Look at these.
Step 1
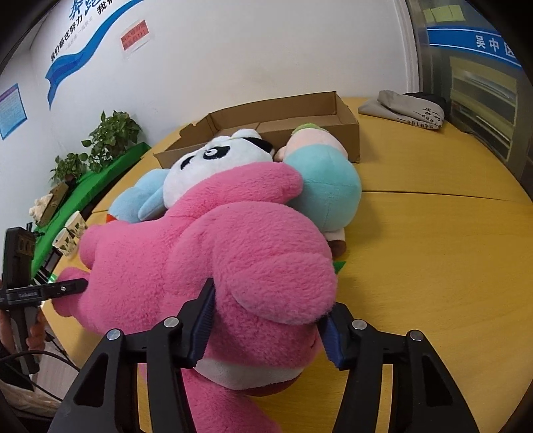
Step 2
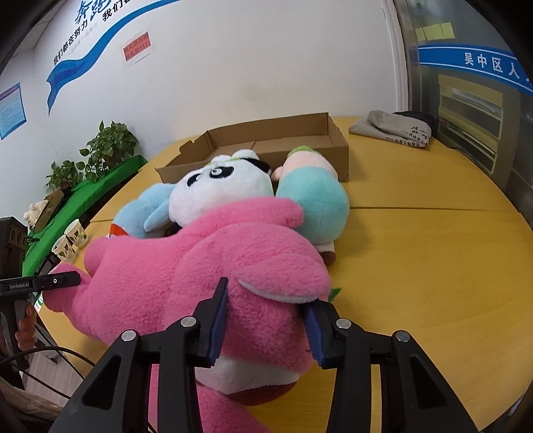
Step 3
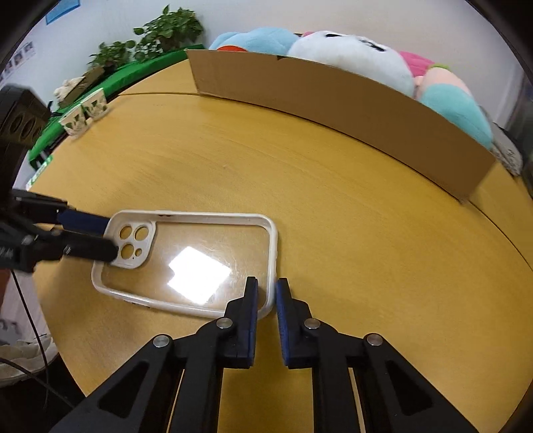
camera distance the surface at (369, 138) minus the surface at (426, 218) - 4.4 cm
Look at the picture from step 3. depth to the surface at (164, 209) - 15.9 cm
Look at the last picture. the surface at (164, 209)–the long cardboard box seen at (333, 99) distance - 20.4 cm
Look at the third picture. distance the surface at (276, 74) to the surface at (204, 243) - 21.0 cm
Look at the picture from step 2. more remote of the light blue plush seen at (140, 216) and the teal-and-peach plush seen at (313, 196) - the light blue plush
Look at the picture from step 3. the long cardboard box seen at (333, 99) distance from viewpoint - 18.3 cm
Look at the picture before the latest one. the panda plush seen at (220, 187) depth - 25.4 cm
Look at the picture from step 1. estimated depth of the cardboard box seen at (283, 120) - 60.4 cm
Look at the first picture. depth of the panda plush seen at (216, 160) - 22.6 cm
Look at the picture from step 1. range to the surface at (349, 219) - 21.8 cm
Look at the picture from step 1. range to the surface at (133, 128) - 104.9 cm
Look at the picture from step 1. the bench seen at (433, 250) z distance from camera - 19.9 cm
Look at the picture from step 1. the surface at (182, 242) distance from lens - 13.7 cm
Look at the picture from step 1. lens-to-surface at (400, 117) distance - 47.4 cm
